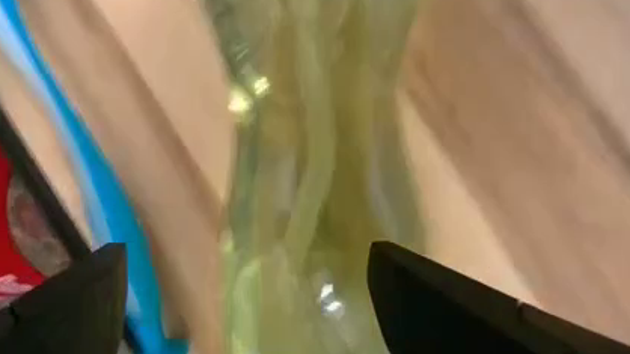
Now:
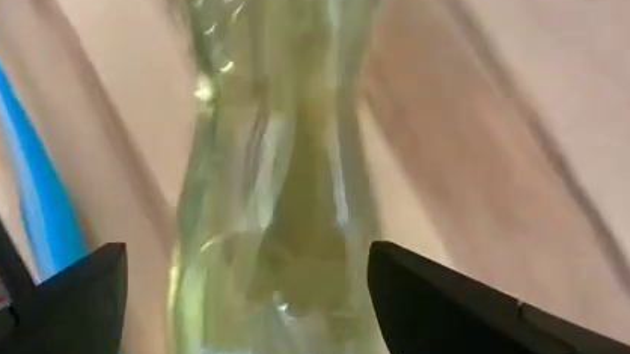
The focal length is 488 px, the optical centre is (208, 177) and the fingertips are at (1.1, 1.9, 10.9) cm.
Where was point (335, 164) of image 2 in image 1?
[378, 167]
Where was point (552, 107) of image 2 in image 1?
[619, 103]
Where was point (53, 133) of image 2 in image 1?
[108, 135]
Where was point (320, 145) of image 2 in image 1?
[360, 148]
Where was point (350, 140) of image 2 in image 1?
[394, 140]
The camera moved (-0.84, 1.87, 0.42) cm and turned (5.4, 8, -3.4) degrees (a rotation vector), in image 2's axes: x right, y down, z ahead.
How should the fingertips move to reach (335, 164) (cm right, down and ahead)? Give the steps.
Match in image 1: (378, 167)
Lens distortion: small
Without the rotation = (378, 167) rotated by (-5.4, -8, 3.4) degrees = (304, 220)
Disparity in y = 220 - 164 = 56 px
Pixels from centre = 220 - 177 = 43 px
Depth = (focal length * move down - pixels from centre * move ahead) / disparity = (488 * 1.87 - 43 * 0.42) / 56 = (912.56 - 18.06) / 56 = 894.5 / 56 = 16.0 cm
Right of the camera = (x - centre x) * depth / focal length = (335 - 208) * 16.0 / 488 = 4.2 cm
Down from the camera = (y - centre y) * depth / focal length = (164 - 177) * 16.0 / 488 = -0.4 cm
From the fingertips = (right, down, depth) - fingertips = (4.2, -0.4, 16.0) - (1.1, 1.9, 10.9) = (3.1, -2.3, 5.1) cm
Between the fingers? no
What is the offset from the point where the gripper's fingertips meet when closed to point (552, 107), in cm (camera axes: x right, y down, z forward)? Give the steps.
Match in image 1: (619, 103)
Lens distortion: small
Without the rotation = (619, 103) rotated by (-5.4, -8, 3.4) degrees = (514, 174)
Disparity in y = 174 - 107 = 67 px
Pixels from centre = 174 - 177 = -3 px
Depth = (focal length * move down - pixels from centre * move ahead) / disparity = (488 * 1.87 - (-3) * 0.42) / 67 = (912.56 - (-1.26)) / 67 = 913.82 / 67 = 13.6 cm
Right of the camera = (x - centre x) * depth / focal length = (552 - 208) * 13.6 / 488 = 9.6 cm
Down from the camera = (y - centre y) * depth / focal length = (107 - 177) * 13.6 / 488 = -2.0 cm
From the fingertips = (right, down, depth) - fingertips = (9.6, -2.0, 13.6) - (1.1, 1.9, 10.9) = (8.5, -3.9, 2.7) cm
Between the fingers? no
